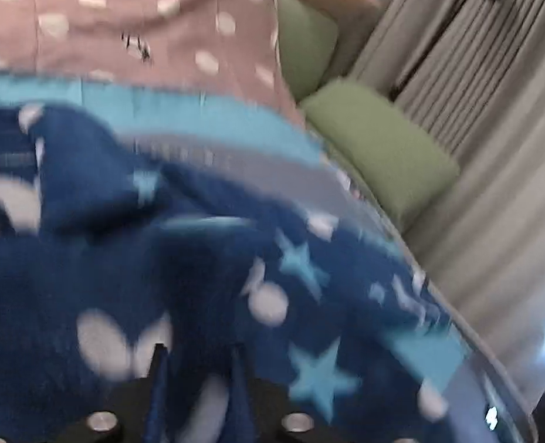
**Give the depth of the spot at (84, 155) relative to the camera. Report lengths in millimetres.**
219 millimetres.

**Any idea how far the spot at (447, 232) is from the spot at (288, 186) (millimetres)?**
960 millimetres.

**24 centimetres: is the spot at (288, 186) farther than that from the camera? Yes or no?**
Yes.

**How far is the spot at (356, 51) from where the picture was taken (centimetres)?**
139 centimetres.

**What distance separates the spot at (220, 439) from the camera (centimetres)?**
14 centimetres.

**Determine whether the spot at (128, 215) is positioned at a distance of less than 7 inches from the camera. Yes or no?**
No.

